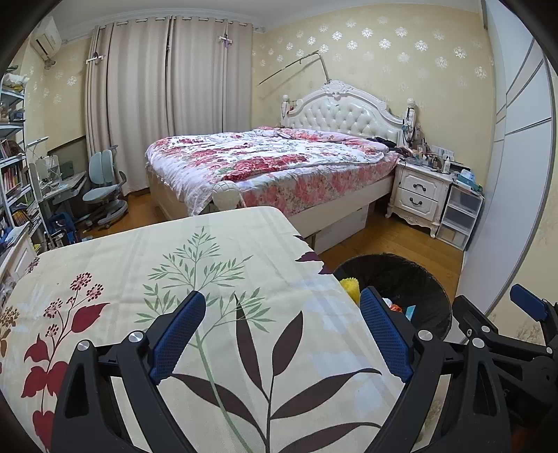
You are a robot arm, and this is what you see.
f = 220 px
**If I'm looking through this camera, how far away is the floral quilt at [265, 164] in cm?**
Somewhere near 86.8 cm.

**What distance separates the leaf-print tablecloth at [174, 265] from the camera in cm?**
It's roughly 32.0 cm from the lens.

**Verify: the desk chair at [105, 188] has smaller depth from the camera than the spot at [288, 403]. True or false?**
false

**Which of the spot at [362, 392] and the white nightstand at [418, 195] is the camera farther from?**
The white nightstand at [418, 195] lies farther out.

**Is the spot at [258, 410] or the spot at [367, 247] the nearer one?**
The nearer one is the spot at [258, 410].

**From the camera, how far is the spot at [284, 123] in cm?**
I'd say 284.6 cm.

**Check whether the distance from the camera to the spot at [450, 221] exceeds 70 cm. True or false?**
true

